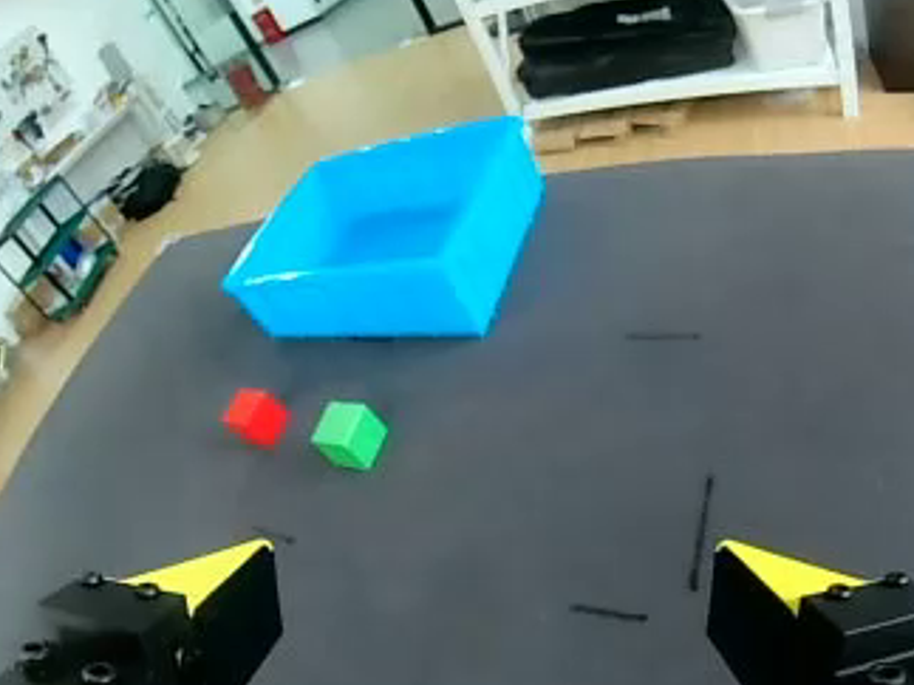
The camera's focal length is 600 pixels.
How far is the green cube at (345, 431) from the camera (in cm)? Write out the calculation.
Actual size ~ 4.3 cm
Edge pixels: (320, 419), (381, 450)
Apparent size = sqrt((381 - 320)**2 + (450 - 419)**2) = 68 px
Distance from the camera = focal length * actual size / apparent size = 600 * 4.3 / 68 = 37.9 cm
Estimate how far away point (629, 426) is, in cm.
31.4
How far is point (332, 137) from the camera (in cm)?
281.7
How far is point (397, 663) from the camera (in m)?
0.269
